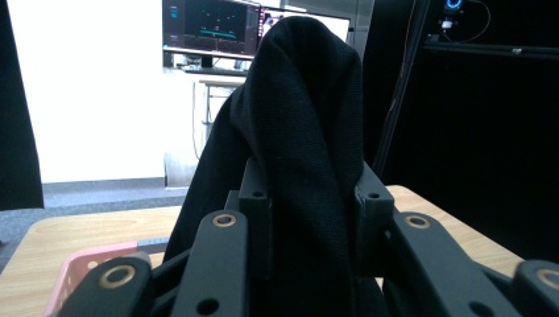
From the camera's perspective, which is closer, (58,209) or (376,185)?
(376,185)

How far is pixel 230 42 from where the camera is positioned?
189.0cm

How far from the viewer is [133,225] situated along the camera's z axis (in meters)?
0.482

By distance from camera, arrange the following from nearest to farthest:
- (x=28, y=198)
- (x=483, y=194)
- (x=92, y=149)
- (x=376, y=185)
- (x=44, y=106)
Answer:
(x=376, y=185), (x=28, y=198), (x=483, y=194), (x=44, y=106), (x=92, y=149)

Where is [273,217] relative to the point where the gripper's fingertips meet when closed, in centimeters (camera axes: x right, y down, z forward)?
(-1.1, 0.9, -3.1)

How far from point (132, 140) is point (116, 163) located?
17.5 centimetres

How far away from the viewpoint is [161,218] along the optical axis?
50.9 cm

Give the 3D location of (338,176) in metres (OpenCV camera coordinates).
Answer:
(0.018, 0.005, 0.088)

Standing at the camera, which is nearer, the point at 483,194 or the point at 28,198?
the point at 28,198

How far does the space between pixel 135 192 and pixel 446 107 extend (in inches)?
72.54

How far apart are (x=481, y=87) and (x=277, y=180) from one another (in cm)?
154.9

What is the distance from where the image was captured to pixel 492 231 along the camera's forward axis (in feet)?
4.198

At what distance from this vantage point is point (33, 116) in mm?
1523

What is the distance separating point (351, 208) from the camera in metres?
0.085

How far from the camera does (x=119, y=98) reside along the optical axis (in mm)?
1665

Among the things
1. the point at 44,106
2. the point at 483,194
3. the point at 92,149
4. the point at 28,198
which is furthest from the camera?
the point at 92,149

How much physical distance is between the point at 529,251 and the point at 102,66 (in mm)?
2221

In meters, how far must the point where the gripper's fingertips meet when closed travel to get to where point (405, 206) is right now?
0.628

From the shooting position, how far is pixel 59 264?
38.3 cm

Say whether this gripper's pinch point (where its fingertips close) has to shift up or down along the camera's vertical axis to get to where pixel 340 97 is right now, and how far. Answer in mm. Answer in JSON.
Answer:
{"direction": "up", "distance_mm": 27}

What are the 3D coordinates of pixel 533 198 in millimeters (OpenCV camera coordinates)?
(1012, 159, 1132)

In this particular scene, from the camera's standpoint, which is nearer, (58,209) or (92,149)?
(58,209)

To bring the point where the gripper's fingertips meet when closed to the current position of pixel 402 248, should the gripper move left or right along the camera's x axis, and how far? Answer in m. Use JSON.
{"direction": "right", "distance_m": 0.019}

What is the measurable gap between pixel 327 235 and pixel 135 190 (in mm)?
1956

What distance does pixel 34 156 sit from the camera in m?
1.082

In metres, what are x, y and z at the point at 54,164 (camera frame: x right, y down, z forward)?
(-1.305, 0.033, 1.647)

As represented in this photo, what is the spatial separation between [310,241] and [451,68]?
5.395 ft
